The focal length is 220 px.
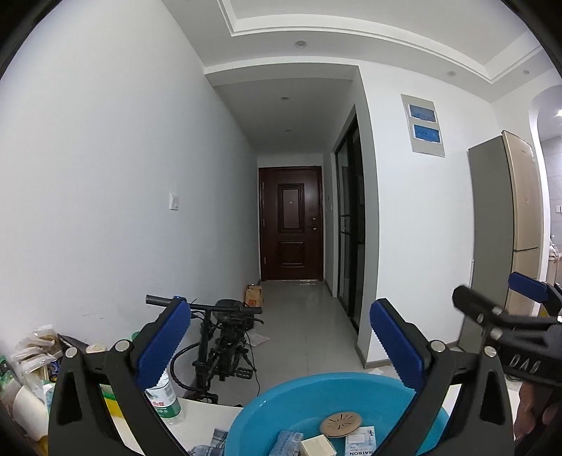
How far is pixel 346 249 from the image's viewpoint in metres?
2.661

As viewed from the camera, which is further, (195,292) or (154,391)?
(195,292)

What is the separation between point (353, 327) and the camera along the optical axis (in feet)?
6.993

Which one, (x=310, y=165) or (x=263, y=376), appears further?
(x=310, y=165)

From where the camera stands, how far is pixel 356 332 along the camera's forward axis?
2.020 meters

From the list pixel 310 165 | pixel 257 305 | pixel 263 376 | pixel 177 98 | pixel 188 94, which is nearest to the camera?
pixel 177 98

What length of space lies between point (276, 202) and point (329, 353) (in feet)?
9.773

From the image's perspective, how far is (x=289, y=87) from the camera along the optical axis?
1.716 metres

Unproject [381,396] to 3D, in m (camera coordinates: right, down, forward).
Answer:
(0.195, 0.308, 0.298)

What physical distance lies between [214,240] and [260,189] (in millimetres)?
2441

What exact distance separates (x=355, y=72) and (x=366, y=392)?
202.4 centimetres

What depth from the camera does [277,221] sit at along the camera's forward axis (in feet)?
13.437

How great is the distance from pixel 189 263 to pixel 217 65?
162.5cm

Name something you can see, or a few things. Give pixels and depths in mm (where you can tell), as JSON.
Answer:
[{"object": "black folding bike", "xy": [225, 338], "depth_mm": 1162}, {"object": "clear plastic water bottle", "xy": [164, 398]}, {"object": "big round blue plastic bowl", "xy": [281, 396], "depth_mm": 315}, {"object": "dark brown door", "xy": [291, 222], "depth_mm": 4076}, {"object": "pale blue packet", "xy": [290, 441]}]

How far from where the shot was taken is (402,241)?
1.321m

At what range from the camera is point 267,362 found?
5.163 feet

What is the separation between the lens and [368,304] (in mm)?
1499

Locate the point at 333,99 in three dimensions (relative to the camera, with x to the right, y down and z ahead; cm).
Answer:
(56.0, -145.8, 189.3)
